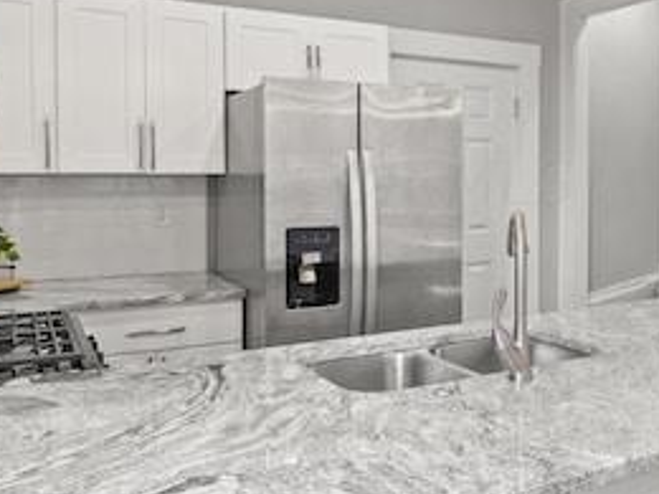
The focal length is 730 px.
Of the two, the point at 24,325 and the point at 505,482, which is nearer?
the point at 505,482

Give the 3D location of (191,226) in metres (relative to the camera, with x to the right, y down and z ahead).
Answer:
(-0.67, -0.11, 3.74)

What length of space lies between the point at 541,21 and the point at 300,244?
98.8 inches

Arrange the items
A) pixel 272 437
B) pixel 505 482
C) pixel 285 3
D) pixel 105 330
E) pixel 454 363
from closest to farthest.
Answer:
pixel 505 482, pixel 272 437, pixel 454 363, pixel 105 330, pixel 285 3

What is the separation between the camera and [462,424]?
1289 millimetres

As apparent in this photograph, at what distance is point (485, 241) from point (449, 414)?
125 inches

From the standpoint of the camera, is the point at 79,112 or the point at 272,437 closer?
the point at 272,437

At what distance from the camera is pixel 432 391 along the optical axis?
147 cm

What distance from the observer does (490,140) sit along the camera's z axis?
4.48 metres

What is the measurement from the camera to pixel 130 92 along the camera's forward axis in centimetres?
327

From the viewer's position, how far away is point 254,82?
3.46 meters

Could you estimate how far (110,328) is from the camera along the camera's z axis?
3.01 meters

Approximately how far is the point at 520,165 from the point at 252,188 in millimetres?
2099

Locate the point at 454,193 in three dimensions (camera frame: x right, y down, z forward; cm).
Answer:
(59, -25, 332)

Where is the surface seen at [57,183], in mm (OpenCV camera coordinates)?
(-1225, -304, 3493)

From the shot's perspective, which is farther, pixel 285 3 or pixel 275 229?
pixel 285 3

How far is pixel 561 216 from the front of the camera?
4544 millimetres

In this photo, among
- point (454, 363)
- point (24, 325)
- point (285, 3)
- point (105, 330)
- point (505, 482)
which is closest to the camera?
point (505, 482)

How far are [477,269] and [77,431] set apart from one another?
333 centimetres

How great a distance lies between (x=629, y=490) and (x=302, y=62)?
257 centimetres

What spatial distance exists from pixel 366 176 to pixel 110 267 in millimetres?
1328

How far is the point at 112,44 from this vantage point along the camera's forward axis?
10.5 ft

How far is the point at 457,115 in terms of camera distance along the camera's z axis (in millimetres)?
3283
